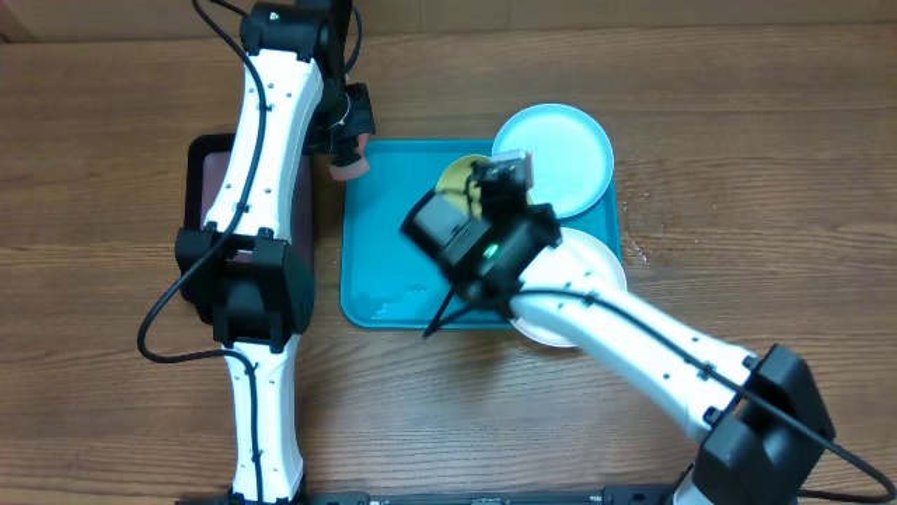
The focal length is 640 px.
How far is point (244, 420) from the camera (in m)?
0.627
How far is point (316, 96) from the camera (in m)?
0.606
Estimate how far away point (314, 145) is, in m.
0.762
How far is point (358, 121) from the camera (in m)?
0.763
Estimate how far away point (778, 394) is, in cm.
46.6
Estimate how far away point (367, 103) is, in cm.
76.9
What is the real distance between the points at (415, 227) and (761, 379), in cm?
32.0
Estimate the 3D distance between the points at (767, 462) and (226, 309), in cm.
44.6
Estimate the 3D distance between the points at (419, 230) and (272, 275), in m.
0.149
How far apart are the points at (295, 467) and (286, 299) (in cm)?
23.8
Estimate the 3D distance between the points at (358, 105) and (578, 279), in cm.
39.3
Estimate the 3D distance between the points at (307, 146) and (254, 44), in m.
0.188
